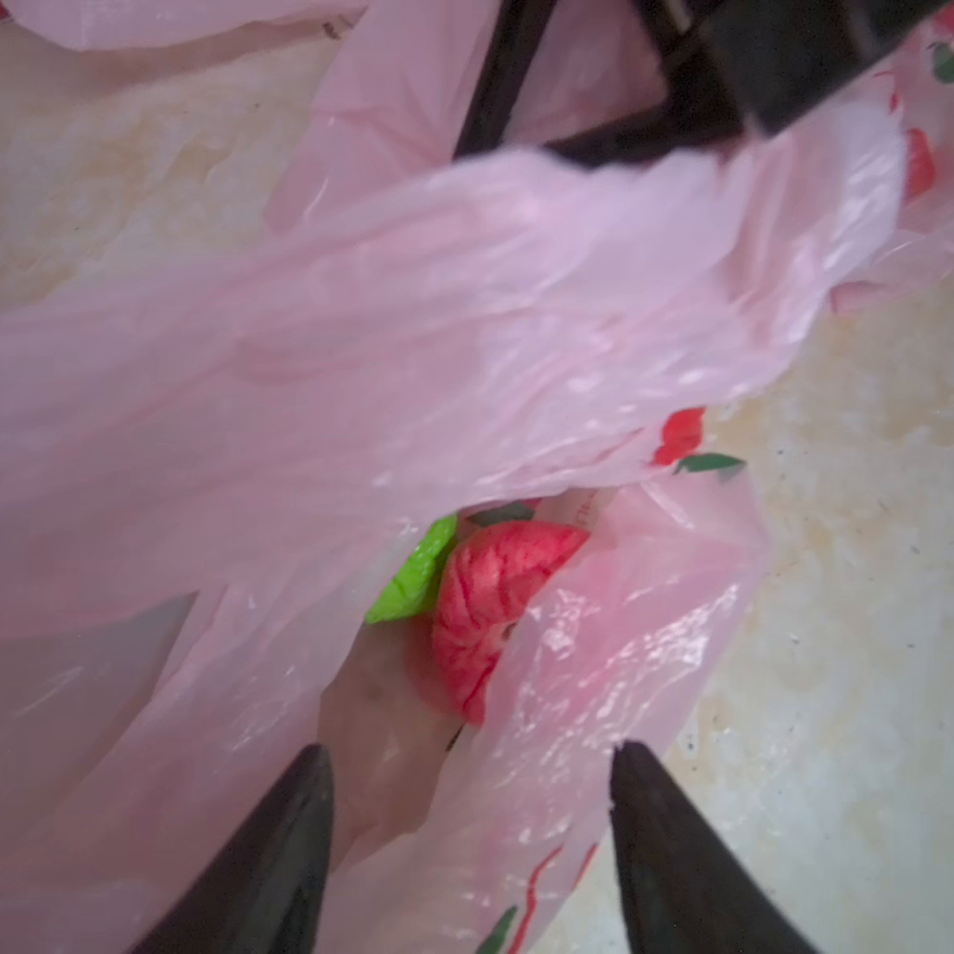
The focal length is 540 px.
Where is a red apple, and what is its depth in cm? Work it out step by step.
Location: (492, 594)
Opposite edges: (443, 678), (534, 521)
Size in the image = √((534 − 443)² + (678 − 521)²) = 181 px
True size ≈ 5.7 cm
Depth = focal length × true size ÷ size in the image = 540 × 5.7 ÷ 181 = 17.0 cm
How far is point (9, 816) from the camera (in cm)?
18.7
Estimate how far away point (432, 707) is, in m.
0.207
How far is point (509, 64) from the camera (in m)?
0.114
